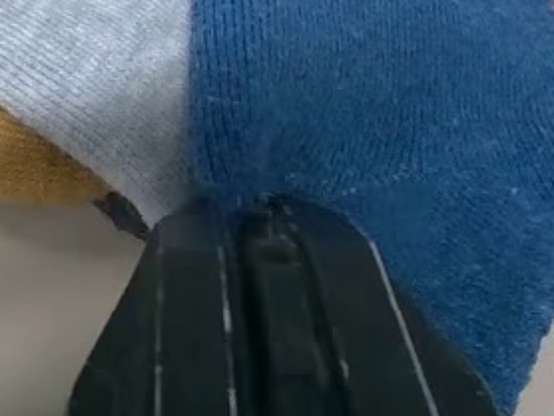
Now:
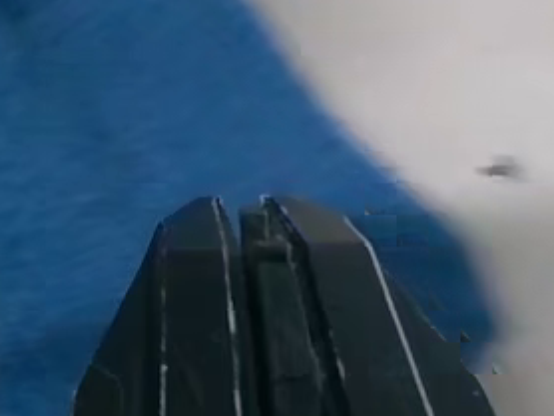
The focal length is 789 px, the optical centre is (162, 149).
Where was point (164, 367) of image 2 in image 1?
on the gripper
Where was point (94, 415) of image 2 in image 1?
on the gripper
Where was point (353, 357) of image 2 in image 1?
on the gripper
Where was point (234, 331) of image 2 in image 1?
on the gripper
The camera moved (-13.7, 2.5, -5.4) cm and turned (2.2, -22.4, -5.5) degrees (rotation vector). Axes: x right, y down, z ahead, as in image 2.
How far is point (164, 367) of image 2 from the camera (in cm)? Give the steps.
In image 1: it moves with the camera, so can't triangulate
Depth by eye ≈ 6.4 cm
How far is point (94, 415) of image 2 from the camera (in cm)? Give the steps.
In image 1: it moves with the camera, so can't triangulate
Depth by eye ≈ 6.2 cm
